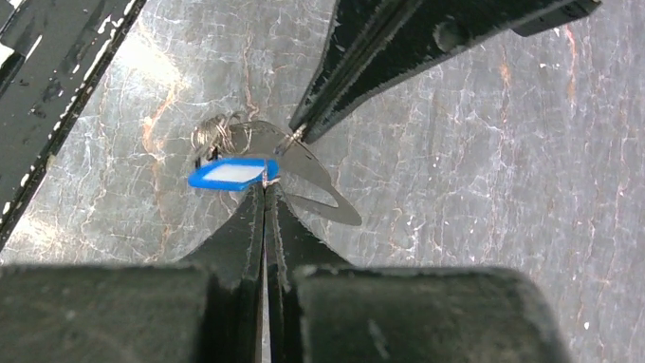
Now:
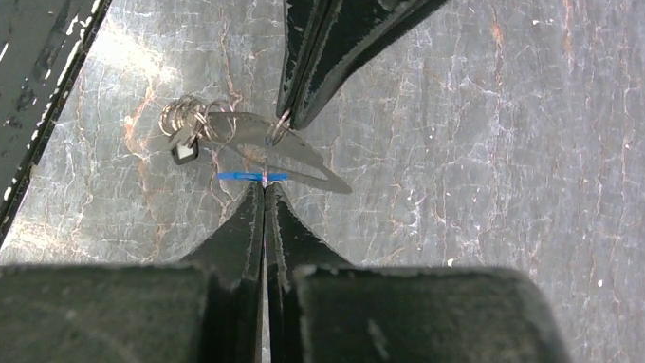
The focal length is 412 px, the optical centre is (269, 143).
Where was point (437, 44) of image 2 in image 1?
[448, 77]
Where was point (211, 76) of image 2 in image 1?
[231, 86]
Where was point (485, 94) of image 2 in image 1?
[489, 129]
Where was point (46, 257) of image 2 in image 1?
[54, 245]
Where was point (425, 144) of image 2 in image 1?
[428, 172]
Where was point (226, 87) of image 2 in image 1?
[244, 98]
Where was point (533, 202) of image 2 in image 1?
[527, 239]
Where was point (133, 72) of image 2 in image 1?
[157, 75]
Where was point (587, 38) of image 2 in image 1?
[590, 86]
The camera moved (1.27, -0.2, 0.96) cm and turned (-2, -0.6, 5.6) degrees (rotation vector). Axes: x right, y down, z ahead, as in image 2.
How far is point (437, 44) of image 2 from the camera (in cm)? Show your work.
In image 1: (448, 77)
Lens distortion: small
Corrected for the turn = (448, 77) rotated by (2, 0.6, -5.6) degrees = (446, 44)
Disparity in x = 446 − 437 = 9 px, too small to triangulate
Estimated depth ≈ 38.4 cm
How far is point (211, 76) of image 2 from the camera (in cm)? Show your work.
In image 1: (231, 86)
Lens distortion: small
Corrected for the turn = (231, 86) rotated by (2, 0.6, -5.6) degrees = (229, 75)
Disparity in x = 229 − 211 = 18 px
Pixels from centre = 229 − 269 = -40 px
Depth = (focal length × move right − pixels from centre × move ahead) ÷ disparity = (412 × 1.27 − (-40) × 0.96) ÷ 18 = (523.24 − (-38.4)) ÷ 18 = 561.64 ÷ 18 = 31.2 cm
